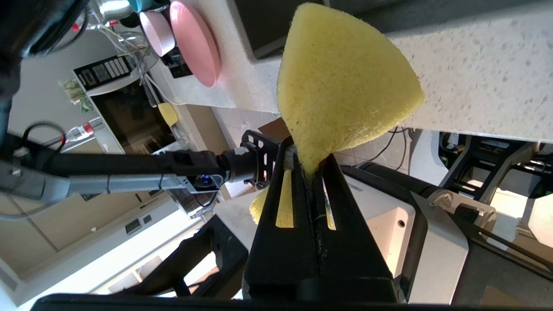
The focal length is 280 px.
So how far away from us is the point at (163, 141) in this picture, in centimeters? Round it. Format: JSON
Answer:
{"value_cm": 155}
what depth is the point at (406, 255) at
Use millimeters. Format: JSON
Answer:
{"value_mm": 431}
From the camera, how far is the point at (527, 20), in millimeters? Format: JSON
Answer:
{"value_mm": 198}
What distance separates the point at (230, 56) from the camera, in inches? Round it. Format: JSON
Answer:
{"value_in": 23}
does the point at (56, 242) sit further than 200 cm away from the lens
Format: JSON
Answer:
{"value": true}
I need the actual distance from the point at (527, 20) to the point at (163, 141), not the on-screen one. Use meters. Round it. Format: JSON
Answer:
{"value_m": 1.58}
